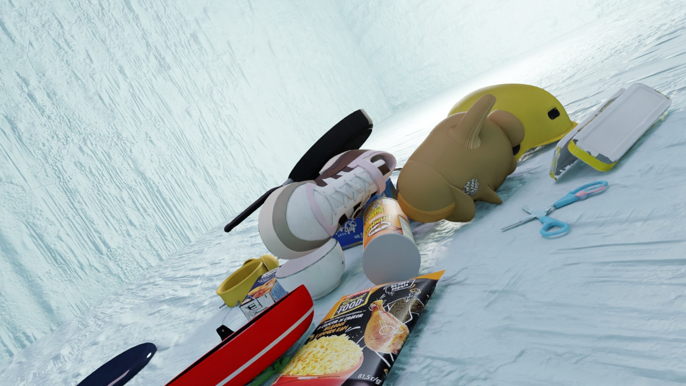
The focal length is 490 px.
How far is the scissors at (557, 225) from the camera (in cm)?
58.8
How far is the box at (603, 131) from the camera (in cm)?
69.0
